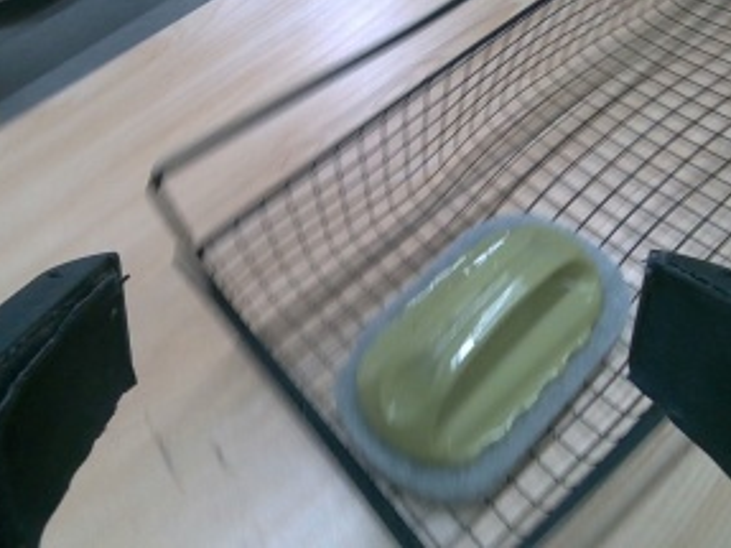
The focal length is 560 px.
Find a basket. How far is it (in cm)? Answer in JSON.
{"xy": [643, 118], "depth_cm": 29.9}
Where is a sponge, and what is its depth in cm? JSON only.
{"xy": [477, 355], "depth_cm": 20.5}
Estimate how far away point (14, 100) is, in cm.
137.3
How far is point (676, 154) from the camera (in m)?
0.284
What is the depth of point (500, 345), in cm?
20.7
